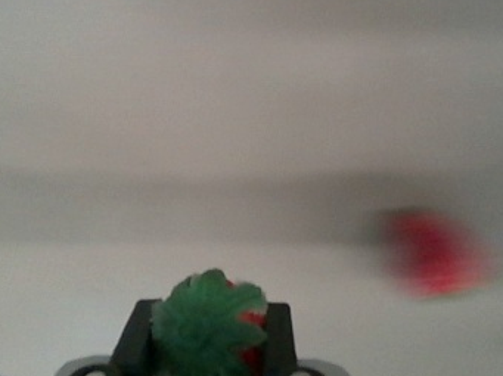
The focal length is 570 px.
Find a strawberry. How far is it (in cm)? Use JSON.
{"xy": [208, 339], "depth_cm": 13.4}
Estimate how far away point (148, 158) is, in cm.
24.0
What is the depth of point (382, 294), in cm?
26.2
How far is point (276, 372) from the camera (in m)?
0.121
